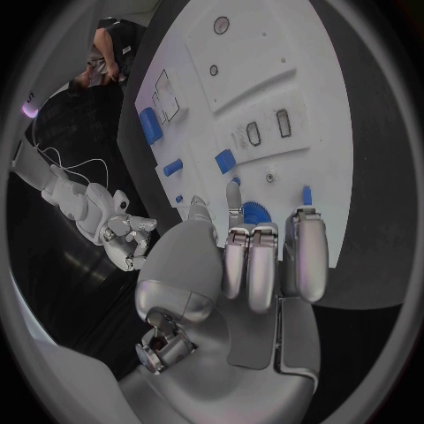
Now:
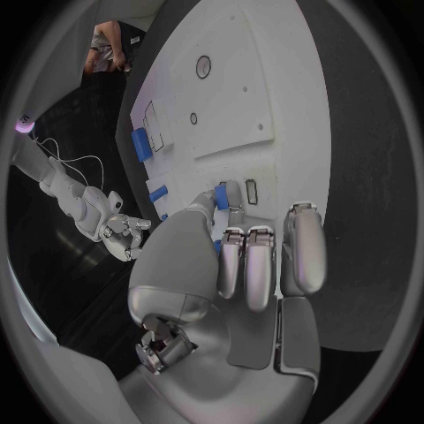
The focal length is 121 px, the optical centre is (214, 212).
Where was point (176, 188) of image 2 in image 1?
[192, 159]
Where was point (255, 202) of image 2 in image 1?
[288, 134]
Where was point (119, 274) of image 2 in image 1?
[128, 289]
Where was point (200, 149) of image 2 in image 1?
[223, 98]
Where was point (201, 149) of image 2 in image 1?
[224, 97]
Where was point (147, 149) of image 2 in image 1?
[156, 128]
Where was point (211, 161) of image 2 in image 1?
[234, 109]
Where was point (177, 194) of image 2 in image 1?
[193, 166]
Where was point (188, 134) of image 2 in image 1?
[208, 88]
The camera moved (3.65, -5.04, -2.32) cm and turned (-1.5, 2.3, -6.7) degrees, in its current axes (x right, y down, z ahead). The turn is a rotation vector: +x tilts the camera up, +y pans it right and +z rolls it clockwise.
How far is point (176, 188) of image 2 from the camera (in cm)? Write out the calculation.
Same point in image 1: (192, 159)
Lens distortion: too large to triangulate
Estimated depth: about 22.8 cm
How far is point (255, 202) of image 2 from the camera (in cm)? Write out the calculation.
Same point in image 1: (288, 134)
Lens distortion: too large to triangulate
Estimated depth: about 12.7 cm
